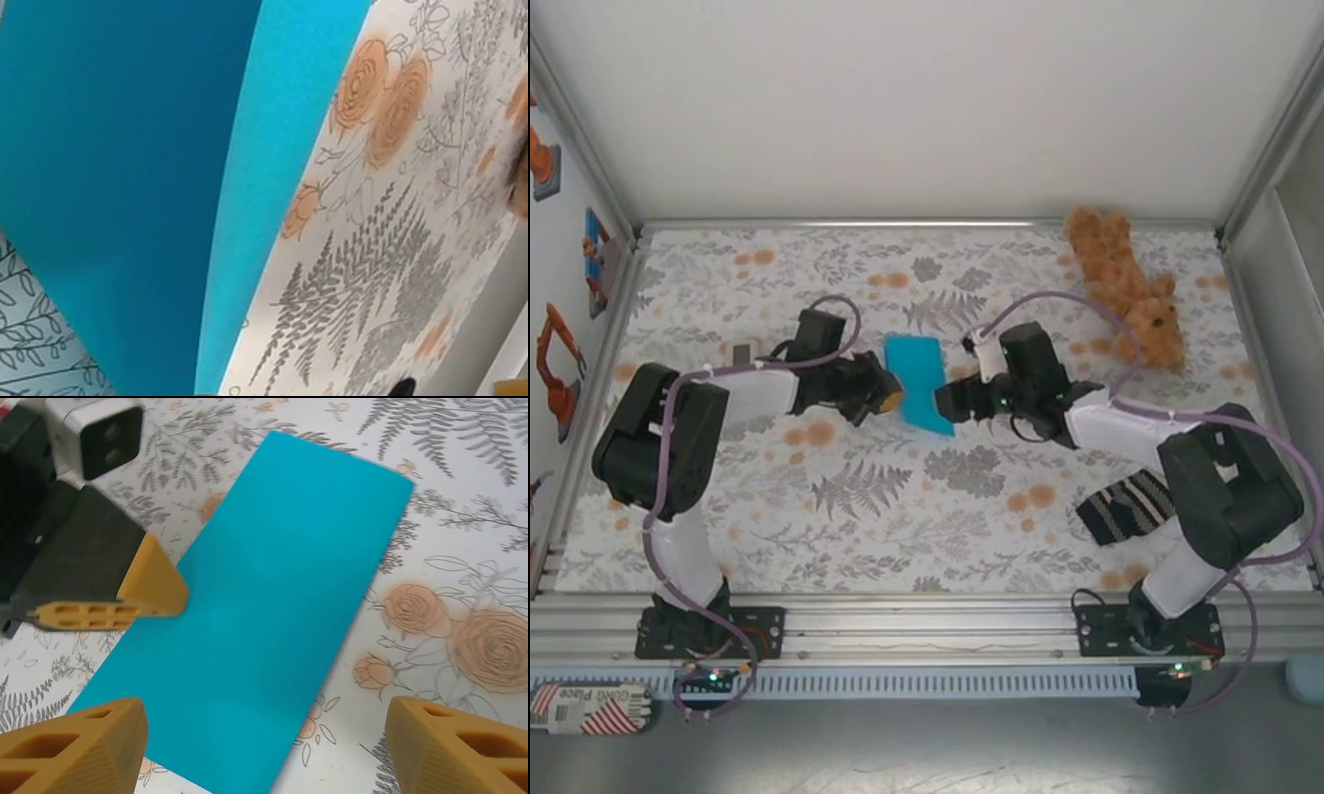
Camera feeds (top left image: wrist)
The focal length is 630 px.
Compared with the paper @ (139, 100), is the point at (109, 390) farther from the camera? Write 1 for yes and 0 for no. 1
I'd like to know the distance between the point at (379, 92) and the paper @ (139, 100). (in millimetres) 134 millimetres
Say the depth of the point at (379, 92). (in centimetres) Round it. Roughly 20 centimetres from the viewpoint.
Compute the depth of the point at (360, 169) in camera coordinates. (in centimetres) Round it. It's 21 centimetres away.
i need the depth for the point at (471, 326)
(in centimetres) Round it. Estimated at 72 centimetres.
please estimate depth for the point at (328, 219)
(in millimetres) About 211 millimetres from the camera.
